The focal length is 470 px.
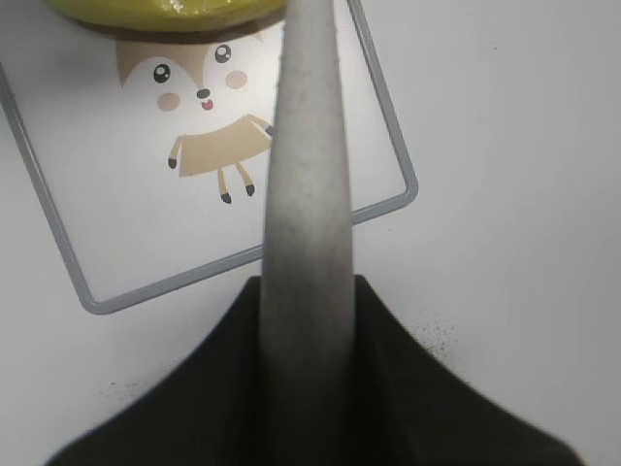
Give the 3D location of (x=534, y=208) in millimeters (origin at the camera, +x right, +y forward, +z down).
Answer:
(141, 305, -4)

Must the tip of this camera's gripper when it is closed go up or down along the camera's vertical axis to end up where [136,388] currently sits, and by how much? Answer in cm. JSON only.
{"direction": "down", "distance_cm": 8.4}

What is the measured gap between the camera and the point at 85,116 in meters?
0.286

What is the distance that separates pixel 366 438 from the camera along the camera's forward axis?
83mm

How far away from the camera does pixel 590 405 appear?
31.5cm

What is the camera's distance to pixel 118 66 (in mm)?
285

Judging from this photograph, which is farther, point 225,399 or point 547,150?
point 547,150

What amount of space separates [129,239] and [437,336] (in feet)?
0.667

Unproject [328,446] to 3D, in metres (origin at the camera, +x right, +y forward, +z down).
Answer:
(0.003, 0.087, 0.042)

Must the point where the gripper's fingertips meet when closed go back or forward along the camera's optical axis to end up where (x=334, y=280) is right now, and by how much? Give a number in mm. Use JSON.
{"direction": "back", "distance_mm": 33}

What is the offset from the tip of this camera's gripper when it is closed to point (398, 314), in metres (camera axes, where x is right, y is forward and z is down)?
(0.057, 0.187, 0.038)

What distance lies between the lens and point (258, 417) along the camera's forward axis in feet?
0.291

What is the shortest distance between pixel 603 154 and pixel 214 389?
12.32 inches

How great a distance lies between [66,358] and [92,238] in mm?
79

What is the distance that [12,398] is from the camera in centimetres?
30.0

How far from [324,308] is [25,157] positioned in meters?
0.271

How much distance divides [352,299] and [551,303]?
10.39 inches

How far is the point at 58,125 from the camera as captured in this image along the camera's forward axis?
0.940ft

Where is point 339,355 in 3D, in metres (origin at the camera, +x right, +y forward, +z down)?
(0.005, 0.088, 0.026)

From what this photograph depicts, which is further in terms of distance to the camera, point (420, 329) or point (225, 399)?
point (420, 329)

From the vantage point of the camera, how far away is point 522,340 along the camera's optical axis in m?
0.311

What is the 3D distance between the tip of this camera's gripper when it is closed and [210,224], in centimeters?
18.4

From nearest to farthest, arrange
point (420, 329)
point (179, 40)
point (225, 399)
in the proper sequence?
1. point (225, 399)
2. point (179, 40)
3. point (420, 329)

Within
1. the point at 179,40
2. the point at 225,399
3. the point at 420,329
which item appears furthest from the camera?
the point at 420,329

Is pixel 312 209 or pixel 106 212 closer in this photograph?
pixel 312 209

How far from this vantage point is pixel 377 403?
0.234 feet

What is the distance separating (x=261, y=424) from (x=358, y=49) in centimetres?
24.7
